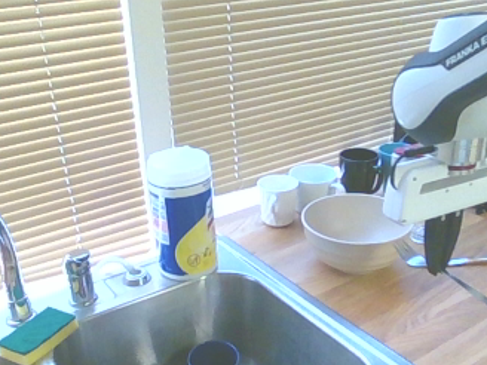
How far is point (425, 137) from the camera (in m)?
0.63
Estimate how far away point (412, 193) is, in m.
0.75
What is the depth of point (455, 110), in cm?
58.8
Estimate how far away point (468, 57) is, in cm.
55.5
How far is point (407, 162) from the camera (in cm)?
75.0
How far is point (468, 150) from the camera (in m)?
0.74
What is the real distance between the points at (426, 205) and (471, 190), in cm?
8.0
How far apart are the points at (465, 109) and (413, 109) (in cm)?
5.5
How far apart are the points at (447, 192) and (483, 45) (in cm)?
28.4
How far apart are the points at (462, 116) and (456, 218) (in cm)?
25.4
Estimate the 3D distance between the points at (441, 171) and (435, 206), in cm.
5.0
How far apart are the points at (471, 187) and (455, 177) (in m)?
0.04
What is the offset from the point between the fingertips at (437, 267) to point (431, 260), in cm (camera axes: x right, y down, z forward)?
-1.1, -1.1, -0.7
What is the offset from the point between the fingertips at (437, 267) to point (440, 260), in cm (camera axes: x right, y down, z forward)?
-0.4, -1.3, -2.0
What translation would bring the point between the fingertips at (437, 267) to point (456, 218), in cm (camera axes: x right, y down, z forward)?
1.4, -7.2, -3.3
